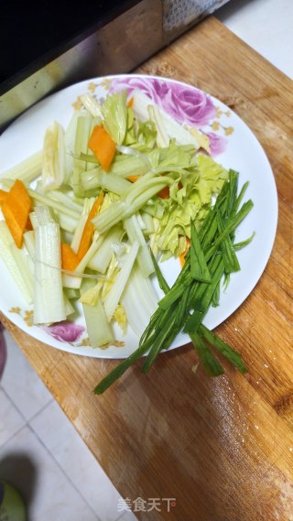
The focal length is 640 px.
the depth at the sliced carrot at pixel x=89, y=228? (Unit: mm) Reply in plain English.
That's 467 mm.
Say which is nearer to the lens: the chopped celery stalk at pixel x=48, y=272 or pixel x=244, y=92. Reply in plain English.
Pretty sure it's the chopped celery stalk at pixel x=48, y=272.
Along the viewing direction, how far away is pixel x=263, y=332? (Unit: mm) Reply in plain English.
I'd say 470 mm.
Determine the distance from the bundle of green chives at pixel x=195, y=289 to the chopped celery stalk at pixel x=48, y=272. (Unit: mm) Reply in plain English.
~104 mm
Say the depth of the bundle of green chives. (Unit: mm) Reply in plain English.
452 mm from the camera.
I want to know how far pixel x=3, y=86 is from the camera. (Unit: mm) Reply in plain English.
Around 471 mm.
How far is pixel x=129, y=93 from me, looking through this camera? (Unit: mm) Reply in plain English.
The camera is 508 mm from pixel x=129, y=93.
